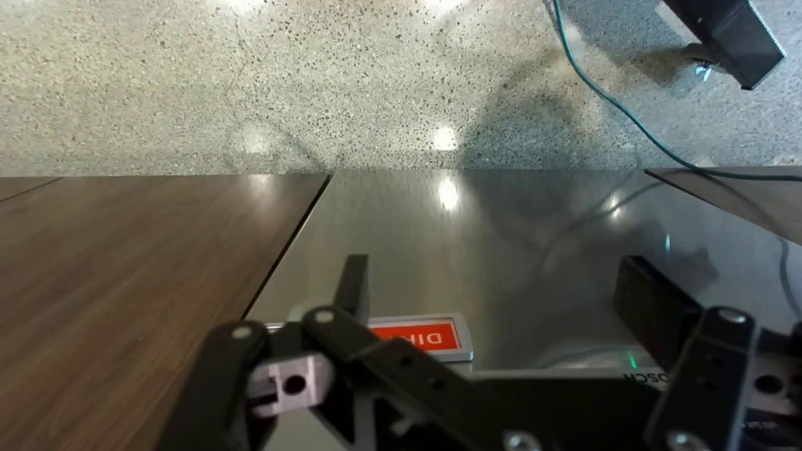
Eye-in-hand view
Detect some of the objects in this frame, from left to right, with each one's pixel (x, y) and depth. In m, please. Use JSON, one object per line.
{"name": "brown wooden cabinet", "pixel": [110, 288], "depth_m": 0.459}
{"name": "brown wooden cabinet", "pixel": [775, 207], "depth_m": 0.668}

